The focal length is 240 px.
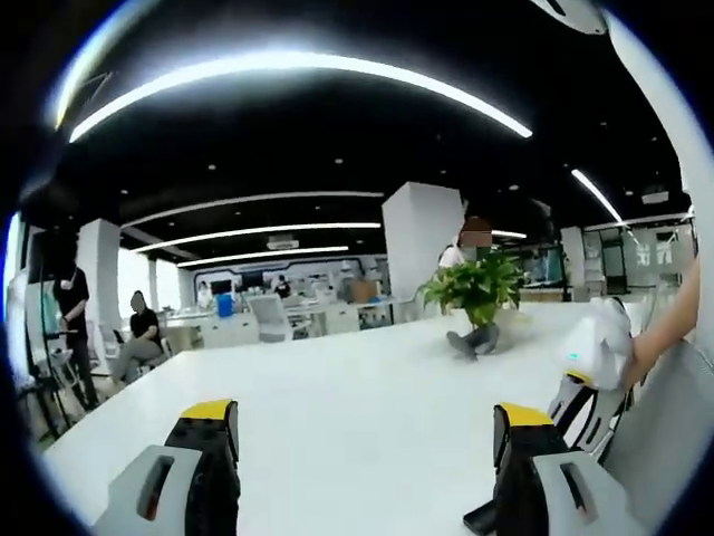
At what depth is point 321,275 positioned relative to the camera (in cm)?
522.2

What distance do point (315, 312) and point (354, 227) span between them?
3113 millimetres

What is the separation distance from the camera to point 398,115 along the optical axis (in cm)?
193.4

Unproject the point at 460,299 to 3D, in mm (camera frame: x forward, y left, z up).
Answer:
(711, -287, -41)

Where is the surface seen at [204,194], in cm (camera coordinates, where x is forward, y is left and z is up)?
(264.8, 242.7, 135.0)

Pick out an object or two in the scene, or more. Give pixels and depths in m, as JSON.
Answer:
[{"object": "leafy green potted plant", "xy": [478, 299], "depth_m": 0.675}]

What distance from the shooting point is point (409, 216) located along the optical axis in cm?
328.0

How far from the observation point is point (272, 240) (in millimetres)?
4914

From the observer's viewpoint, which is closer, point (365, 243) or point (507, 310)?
point (507, 310)

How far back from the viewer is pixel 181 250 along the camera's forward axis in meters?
4.308

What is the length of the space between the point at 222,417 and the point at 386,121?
8.708ft

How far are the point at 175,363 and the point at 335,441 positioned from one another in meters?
0.835

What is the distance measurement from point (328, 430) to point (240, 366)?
52.0 cm

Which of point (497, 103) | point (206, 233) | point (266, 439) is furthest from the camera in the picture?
point (206, 233)

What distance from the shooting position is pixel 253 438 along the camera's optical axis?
306 mm

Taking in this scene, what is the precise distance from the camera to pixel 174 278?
4.274 meters

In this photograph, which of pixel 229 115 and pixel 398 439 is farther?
pixel 229 115

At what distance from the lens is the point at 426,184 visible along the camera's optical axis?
10.758ft
